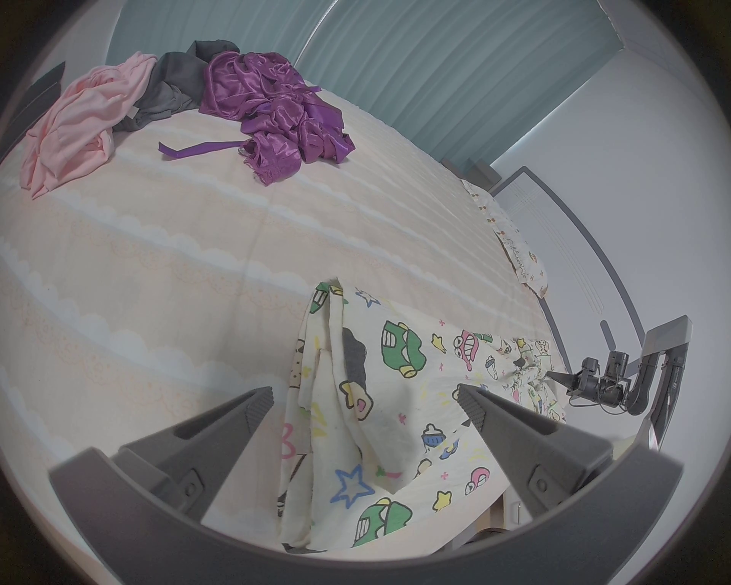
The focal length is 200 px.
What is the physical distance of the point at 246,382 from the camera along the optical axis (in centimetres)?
9.6

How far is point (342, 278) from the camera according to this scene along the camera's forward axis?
17.7 centimetres

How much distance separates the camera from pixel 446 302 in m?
0.26

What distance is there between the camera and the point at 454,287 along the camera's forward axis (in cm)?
29.2

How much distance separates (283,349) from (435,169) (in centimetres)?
103.1

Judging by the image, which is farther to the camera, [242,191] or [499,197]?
[499,197]

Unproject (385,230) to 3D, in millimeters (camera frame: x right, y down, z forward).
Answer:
(28, -83, 257)

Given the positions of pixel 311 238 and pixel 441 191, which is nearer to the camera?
pixel 311 238

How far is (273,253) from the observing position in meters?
0.15

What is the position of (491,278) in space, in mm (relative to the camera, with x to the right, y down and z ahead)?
(317, -36, 439)

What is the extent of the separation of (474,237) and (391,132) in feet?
2.21

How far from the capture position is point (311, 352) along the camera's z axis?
121 millimetres

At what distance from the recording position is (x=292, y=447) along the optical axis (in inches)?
3.49

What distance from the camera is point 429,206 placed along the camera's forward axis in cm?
41.9

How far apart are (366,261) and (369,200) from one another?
0.12 meters

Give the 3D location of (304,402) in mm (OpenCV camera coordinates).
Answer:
(-35, 65, 105)

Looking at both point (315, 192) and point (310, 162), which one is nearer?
point (315, 192)

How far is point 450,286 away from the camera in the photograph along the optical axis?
0.935 ft

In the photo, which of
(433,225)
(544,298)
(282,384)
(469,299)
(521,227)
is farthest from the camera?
(521,227)

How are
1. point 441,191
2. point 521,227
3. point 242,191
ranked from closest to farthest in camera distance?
1. point 242,191
2. point 441,191
3. point 521,227

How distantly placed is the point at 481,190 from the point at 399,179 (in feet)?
2.93

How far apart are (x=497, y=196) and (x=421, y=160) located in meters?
0.93

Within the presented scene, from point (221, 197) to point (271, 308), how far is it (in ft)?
0.38
